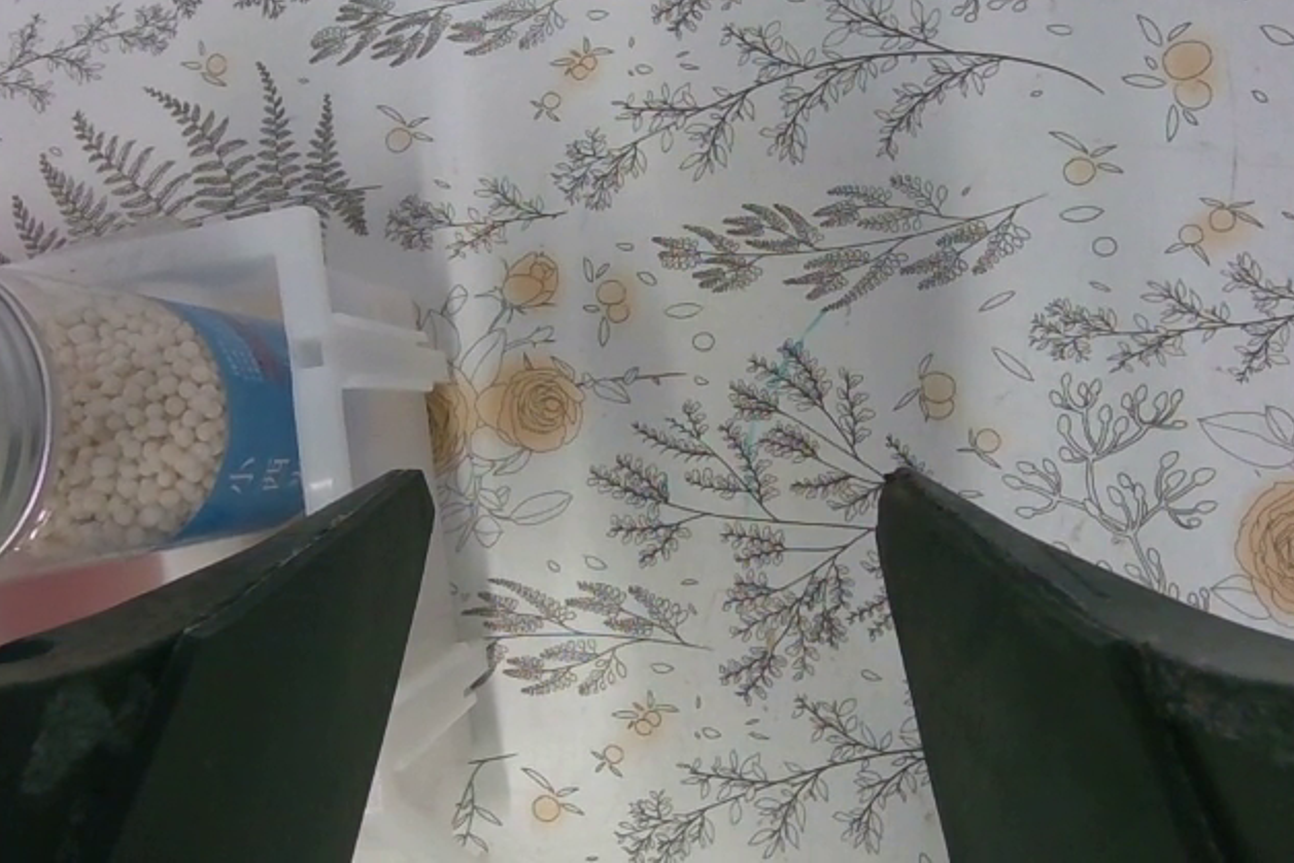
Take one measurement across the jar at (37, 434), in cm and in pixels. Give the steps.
Physical size ≈ 5.3 cm
Edges: (37, 277), (37, 569)
Apparent size = 569 − 277 = 292 px
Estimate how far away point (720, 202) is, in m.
0.27
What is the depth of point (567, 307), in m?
0.28
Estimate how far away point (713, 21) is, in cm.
27.4
